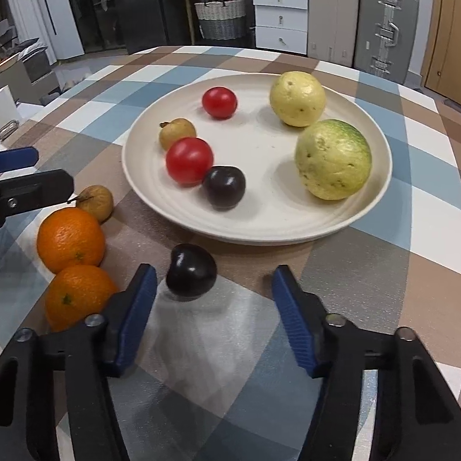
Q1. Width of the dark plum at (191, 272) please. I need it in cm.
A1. 2.5 cm wide.

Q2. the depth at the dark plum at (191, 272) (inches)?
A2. Roughly 4.7 in.

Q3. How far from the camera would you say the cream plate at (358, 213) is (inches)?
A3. Looks like 4.8 in.

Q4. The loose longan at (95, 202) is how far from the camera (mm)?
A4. It's roughly 160 mm from the lens.

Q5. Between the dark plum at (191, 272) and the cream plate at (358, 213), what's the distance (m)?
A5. approx 0.094 m

